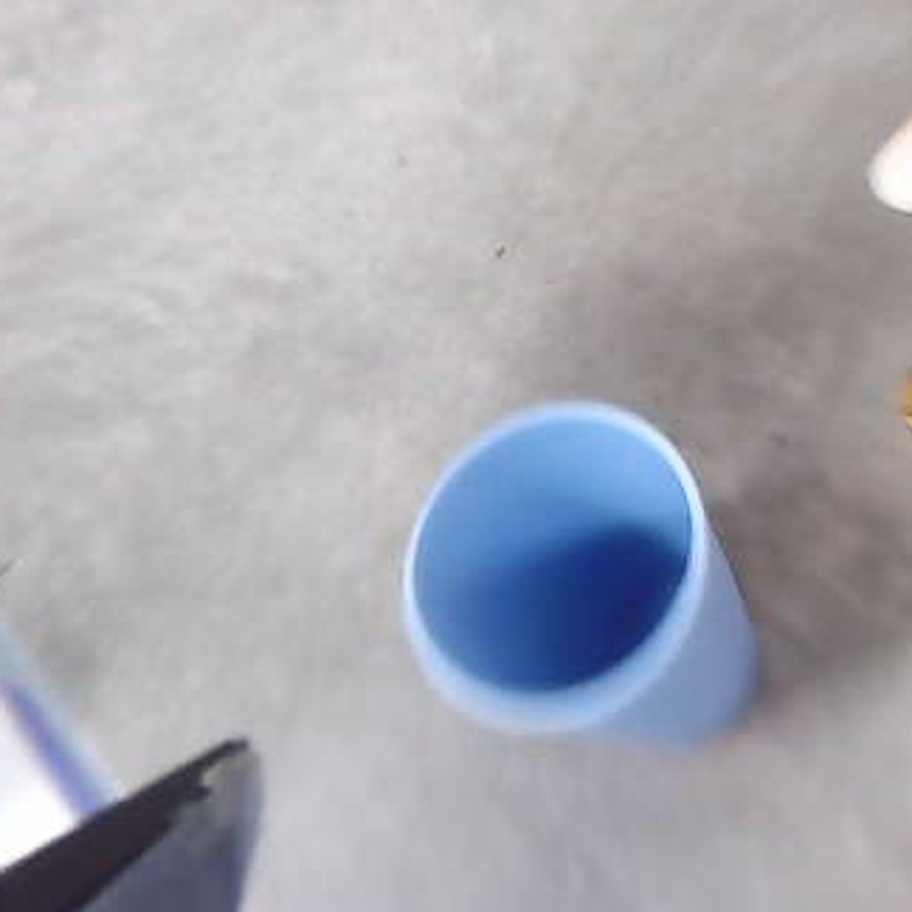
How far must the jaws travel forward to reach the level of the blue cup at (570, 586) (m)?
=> roughly 0.246 meters
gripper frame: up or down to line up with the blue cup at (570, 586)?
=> down
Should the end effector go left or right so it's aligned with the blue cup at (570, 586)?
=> left
